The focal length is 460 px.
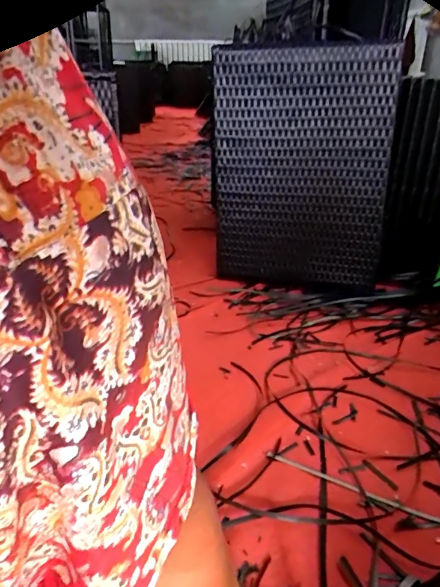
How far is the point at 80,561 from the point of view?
185 mm

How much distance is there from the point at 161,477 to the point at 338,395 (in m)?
0.812

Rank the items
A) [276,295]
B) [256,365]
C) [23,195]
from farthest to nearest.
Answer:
[276,295], [256,365], [23,195]

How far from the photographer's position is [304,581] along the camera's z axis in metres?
0.609

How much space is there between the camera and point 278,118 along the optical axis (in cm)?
129.0

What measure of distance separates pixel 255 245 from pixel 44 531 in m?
1.311

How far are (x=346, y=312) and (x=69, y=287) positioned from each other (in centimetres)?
120.0

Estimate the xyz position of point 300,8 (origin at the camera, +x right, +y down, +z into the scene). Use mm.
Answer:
(232, -816, 1305)

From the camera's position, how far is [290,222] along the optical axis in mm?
1353

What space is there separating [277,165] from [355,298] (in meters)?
0.450

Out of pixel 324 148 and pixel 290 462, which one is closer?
pixel 290 462

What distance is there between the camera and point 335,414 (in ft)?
3.055

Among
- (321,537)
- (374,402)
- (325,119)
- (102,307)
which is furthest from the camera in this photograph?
(325,119)

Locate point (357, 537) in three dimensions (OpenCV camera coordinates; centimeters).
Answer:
(20.6, 36.4, 68.0)

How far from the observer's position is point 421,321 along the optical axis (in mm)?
1234

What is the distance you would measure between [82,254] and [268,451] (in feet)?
2.447

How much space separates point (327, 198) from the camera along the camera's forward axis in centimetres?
130.9

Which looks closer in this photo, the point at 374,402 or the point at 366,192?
the point at 374,402

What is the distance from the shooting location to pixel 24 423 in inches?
5.88

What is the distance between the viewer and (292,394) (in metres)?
0.952

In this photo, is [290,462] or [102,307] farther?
[290,462]

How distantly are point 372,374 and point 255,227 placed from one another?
607 mm

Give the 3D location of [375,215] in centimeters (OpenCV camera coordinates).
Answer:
(42.7, -21.4, 125.0)
